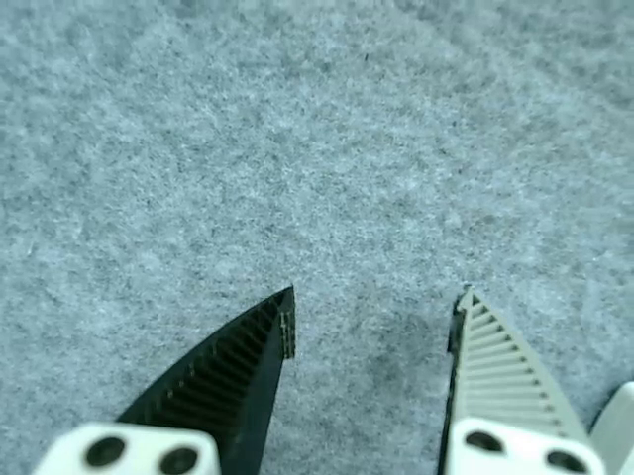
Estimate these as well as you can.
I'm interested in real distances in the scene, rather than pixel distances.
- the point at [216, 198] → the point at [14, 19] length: 71mm
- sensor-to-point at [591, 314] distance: 146mm
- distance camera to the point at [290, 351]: 130mm
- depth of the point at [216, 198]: 133mm
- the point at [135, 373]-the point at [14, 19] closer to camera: The point at [14, 19]
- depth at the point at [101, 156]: 129mm
